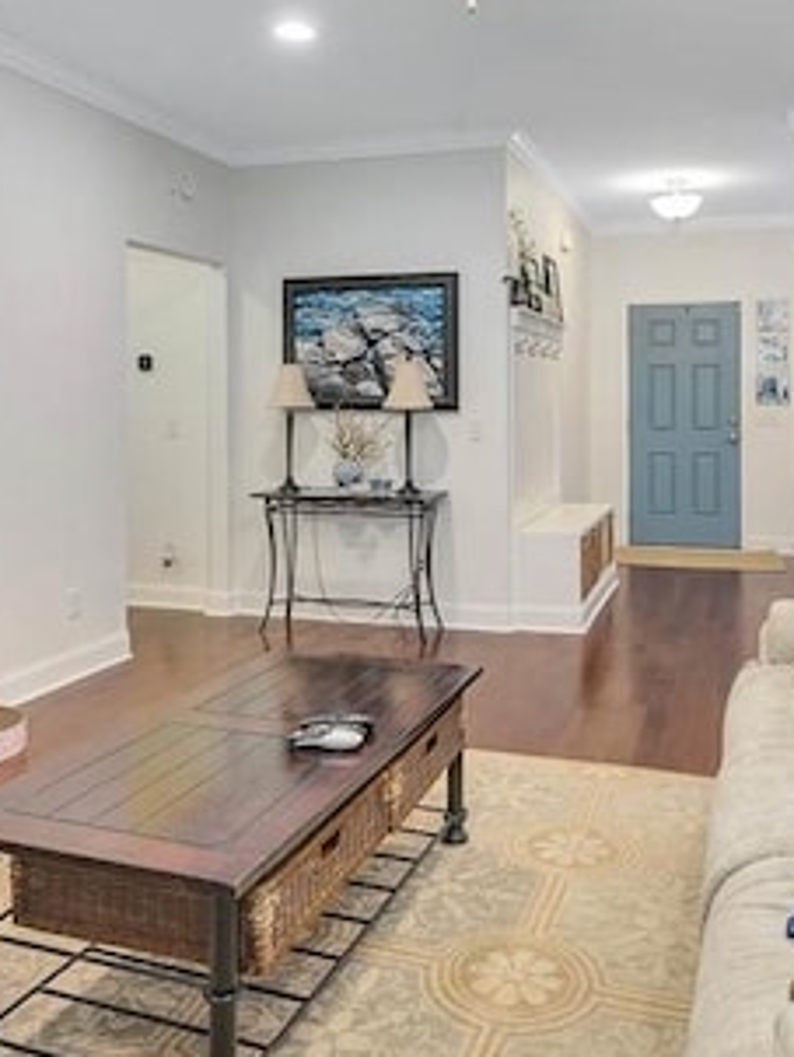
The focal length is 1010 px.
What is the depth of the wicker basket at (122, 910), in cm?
180.4
